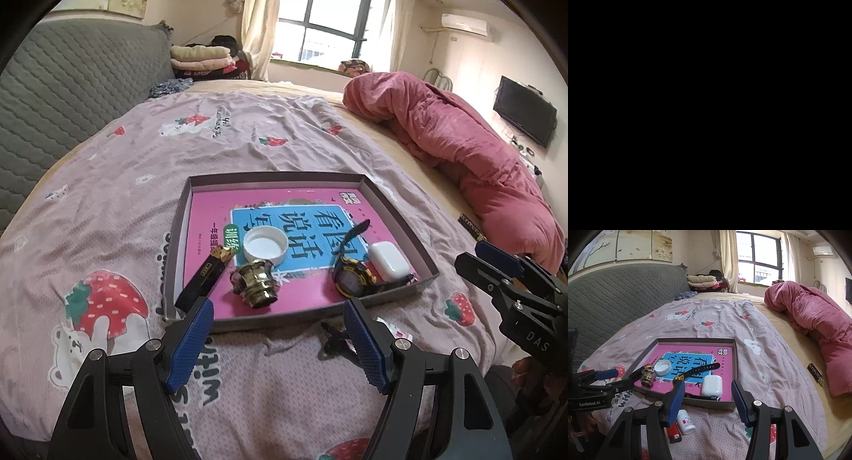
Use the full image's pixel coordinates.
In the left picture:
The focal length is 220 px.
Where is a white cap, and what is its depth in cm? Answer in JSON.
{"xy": [265, 244], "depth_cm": 24.4}
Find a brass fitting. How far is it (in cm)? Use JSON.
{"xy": [255, 283], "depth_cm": 18.3}
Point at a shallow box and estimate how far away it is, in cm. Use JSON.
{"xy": [181, 226], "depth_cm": 24.4}
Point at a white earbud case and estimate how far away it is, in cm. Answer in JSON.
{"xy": [388, 260], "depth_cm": 23.6}
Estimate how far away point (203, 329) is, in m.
0.099
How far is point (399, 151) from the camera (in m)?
0.658
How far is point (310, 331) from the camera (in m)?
0.198
